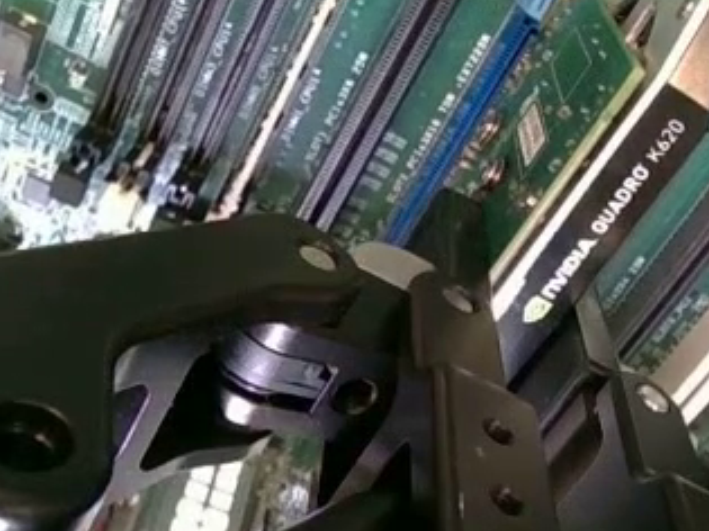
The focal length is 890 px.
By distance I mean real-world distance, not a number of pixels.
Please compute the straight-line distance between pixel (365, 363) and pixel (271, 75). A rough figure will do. about 10 cm
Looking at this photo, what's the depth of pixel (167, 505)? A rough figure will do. about 21 cm
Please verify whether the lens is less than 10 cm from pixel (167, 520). no
